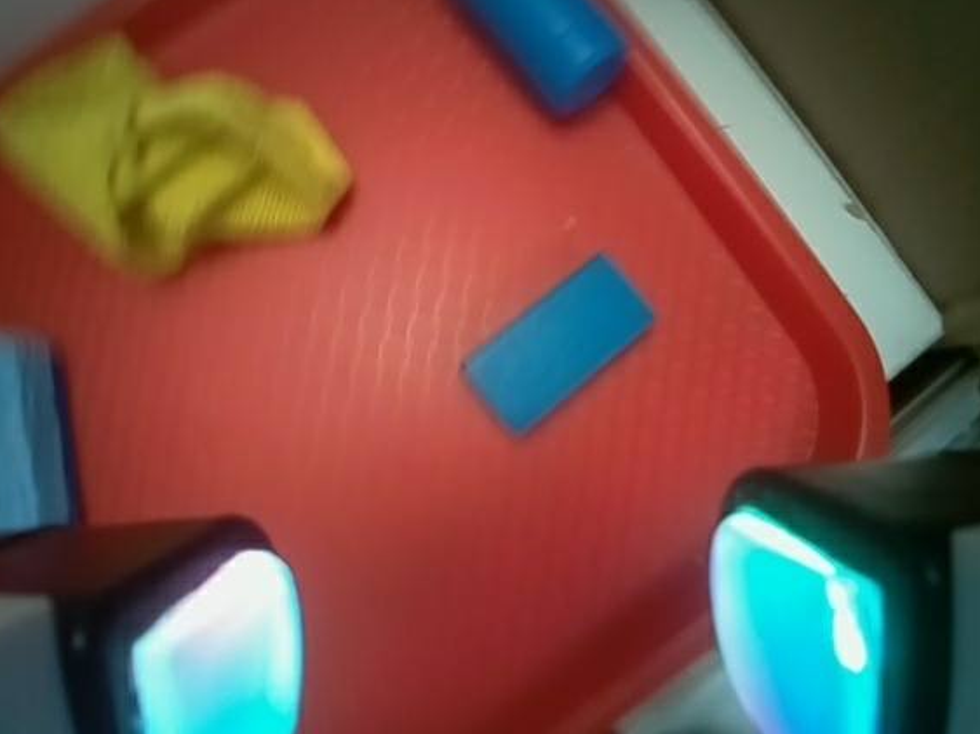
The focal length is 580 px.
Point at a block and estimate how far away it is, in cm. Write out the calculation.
Position in the image: (559, 343)
Edge pixels: (486, 405), (630, 285)
Apparent size = sqrt((630 - 486)**2 + (405 - 285)**2) = 187 px
True size ~ 6.1 cm
Distance = focal length * true size / apparent size = 580 * 6.1 / 187 = 18.9 cm
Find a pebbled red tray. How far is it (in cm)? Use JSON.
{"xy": [422, 520], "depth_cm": 19.2}
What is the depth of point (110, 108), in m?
0.16
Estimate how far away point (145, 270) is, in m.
0.19
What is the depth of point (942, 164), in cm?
17.8
